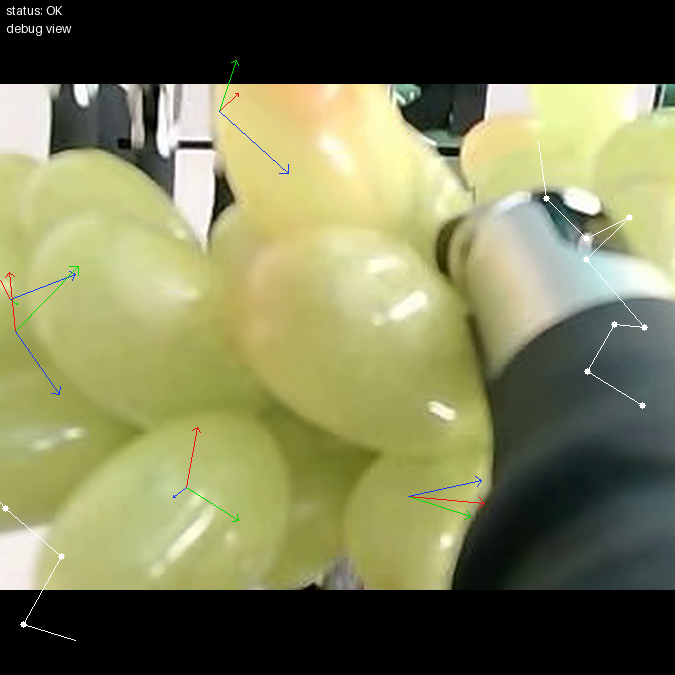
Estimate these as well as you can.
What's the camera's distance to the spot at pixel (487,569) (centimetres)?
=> 5.8 cm
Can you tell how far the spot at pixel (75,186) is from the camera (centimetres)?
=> 10.3 cm
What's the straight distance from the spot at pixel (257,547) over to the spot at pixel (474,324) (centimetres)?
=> 3.9 cm
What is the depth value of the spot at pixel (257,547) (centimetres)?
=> 8.8 cm
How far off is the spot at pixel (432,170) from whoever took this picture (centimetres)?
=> 9.6 cm
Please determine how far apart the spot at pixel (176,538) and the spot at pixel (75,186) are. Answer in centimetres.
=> 5.3 cm
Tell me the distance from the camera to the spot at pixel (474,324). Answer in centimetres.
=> 8.3 cm
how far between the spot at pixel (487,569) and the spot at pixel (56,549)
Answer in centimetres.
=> 5.3 cm
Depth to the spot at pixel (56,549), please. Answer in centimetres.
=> 8.5 cm
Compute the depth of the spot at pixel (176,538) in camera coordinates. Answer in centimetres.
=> 8.3 cm
